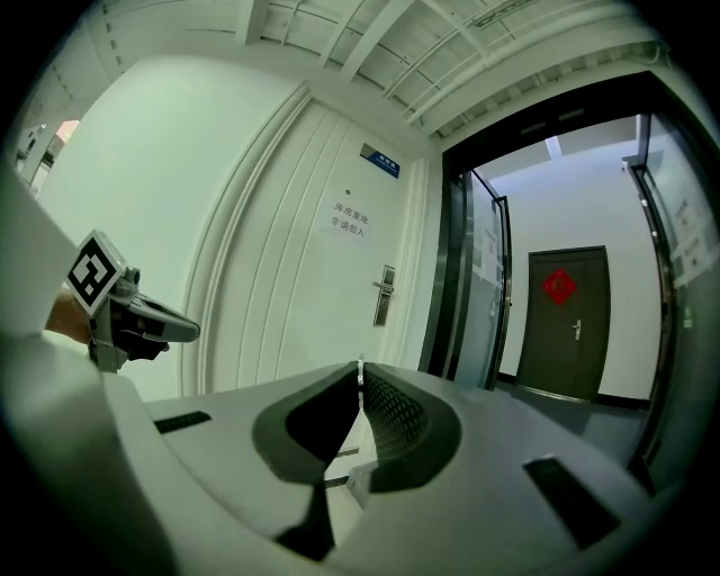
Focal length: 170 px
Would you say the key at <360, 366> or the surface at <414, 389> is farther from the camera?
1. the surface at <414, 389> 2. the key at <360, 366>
2

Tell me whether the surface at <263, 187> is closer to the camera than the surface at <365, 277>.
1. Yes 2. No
1

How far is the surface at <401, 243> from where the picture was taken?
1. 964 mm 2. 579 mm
1

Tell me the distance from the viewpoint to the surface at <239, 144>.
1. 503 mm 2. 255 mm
1

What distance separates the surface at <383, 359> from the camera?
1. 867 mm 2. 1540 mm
1

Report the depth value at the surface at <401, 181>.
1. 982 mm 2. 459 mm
1

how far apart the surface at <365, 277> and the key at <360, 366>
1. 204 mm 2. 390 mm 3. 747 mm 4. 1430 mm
3

